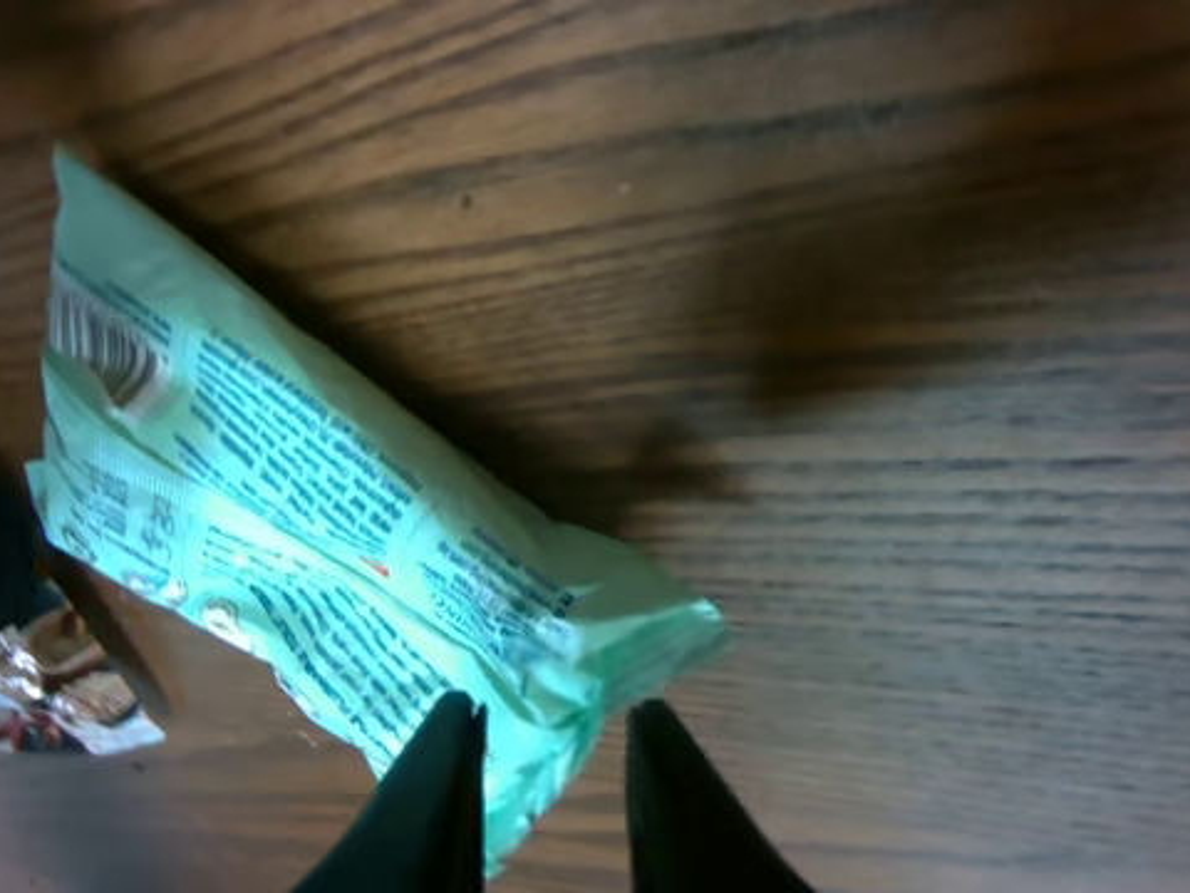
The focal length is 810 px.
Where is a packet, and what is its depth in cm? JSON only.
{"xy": [241, 482], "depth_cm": 12.4}
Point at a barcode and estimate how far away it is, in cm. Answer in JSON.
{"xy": [92, 336], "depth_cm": 12.7}
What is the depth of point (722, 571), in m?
0.128
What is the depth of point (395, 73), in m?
0.109
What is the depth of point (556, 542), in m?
0.117
